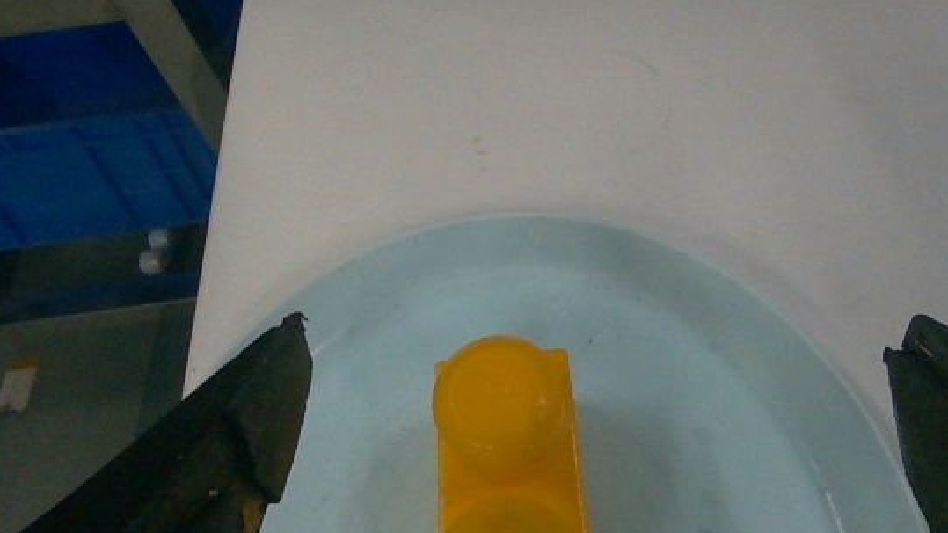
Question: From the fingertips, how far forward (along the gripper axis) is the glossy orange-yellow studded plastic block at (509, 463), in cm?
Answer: Looks like 1.5 centimeters.

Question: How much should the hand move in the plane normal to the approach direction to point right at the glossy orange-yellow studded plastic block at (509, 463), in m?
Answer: Move the gripper 0.013 meters to the left and 0.042 meters down.

